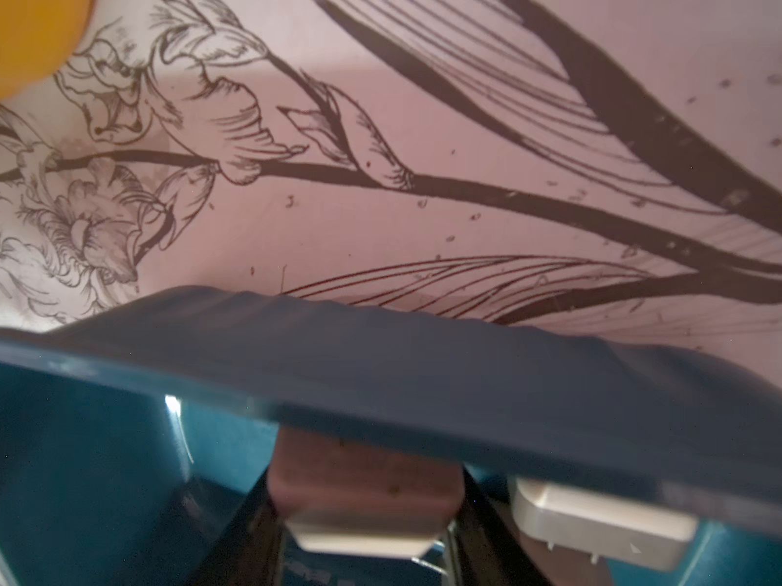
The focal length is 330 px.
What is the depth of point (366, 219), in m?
0.11
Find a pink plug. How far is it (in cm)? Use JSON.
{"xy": [364, 487], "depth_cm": 6.5}
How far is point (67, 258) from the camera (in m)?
0.15
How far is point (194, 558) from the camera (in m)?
0.17
